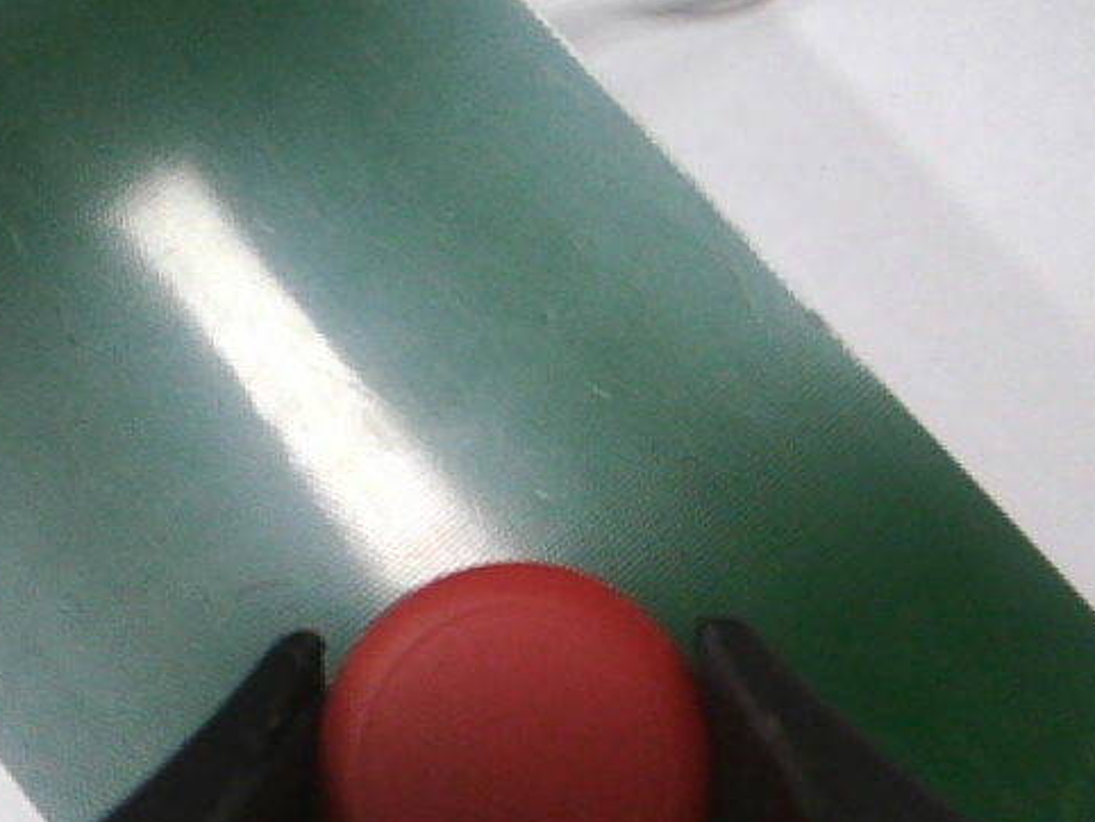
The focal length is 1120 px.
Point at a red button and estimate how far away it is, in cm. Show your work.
Location: (514, 743)
Edges: (326, 785), (706, 758)
Apparent span = √((706 − 326)² + (785 − 758)²) = 381 px
Physical span ≈ 3.4 cm
Depth = focal length × physical span ÷ apparent span = 1120 × 3.4 ÷ 381 = 10.0 cm
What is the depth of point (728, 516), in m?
0.18
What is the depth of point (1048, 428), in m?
0.26
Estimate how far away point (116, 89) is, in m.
0.20
